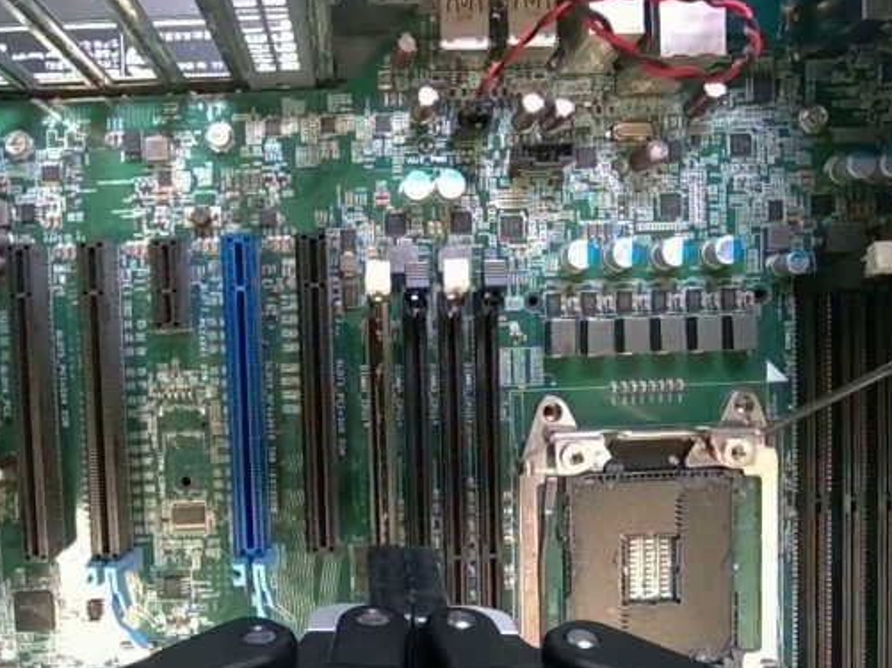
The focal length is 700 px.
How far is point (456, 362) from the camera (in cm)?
20.3
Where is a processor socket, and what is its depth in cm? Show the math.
Pixel: (652, 551)
Endpoints: (516, 545), (780, 538)
Size in the image = sqrt((780 - 516)^2 + (545 - 538)^2) = 264 px
Real size: about 7.9 cm
Distance from the camera = focal length * real size / size in the image = 700 * 7.9 / 264 = 20.9 cm
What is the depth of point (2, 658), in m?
0.210
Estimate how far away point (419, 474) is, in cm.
20.5
